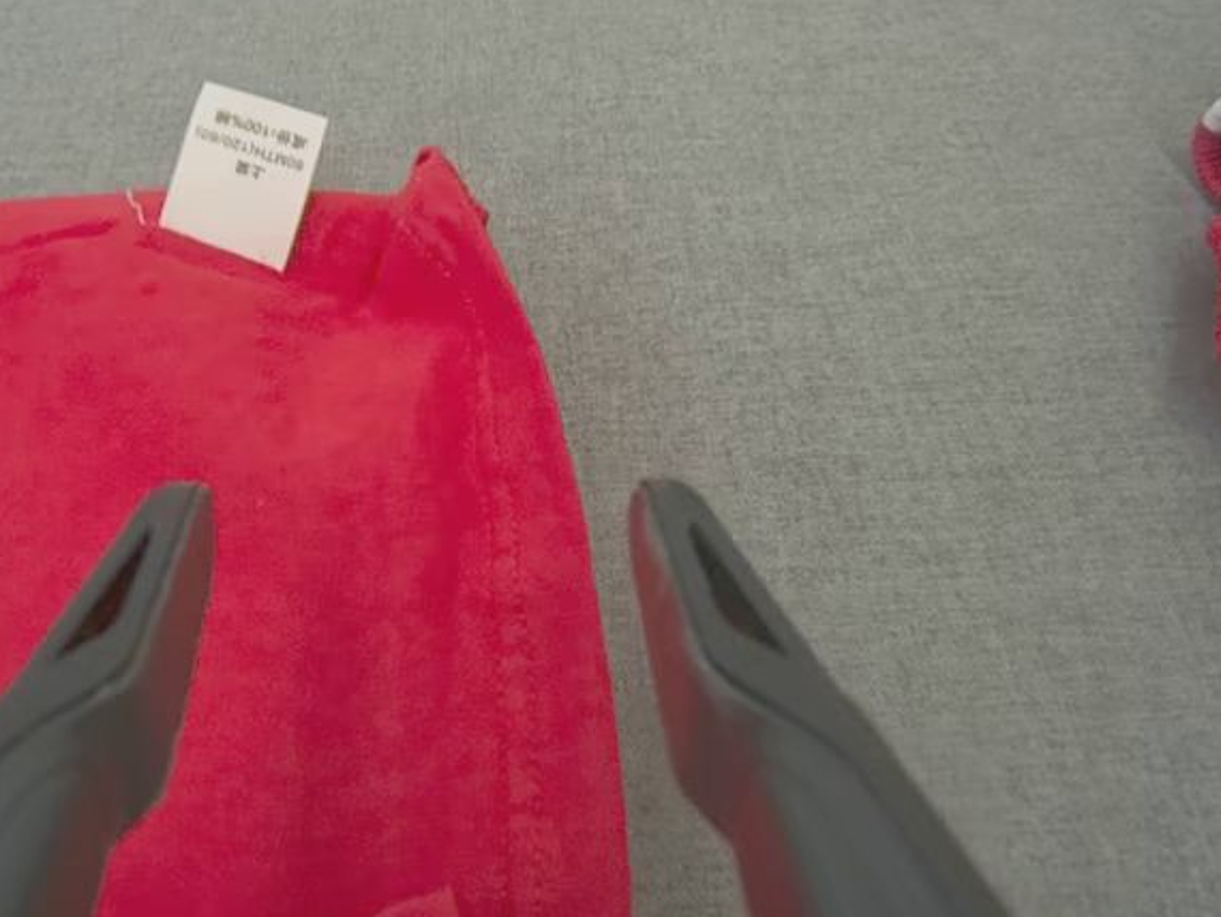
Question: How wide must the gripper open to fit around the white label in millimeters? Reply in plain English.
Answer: 25 mm, roughly.

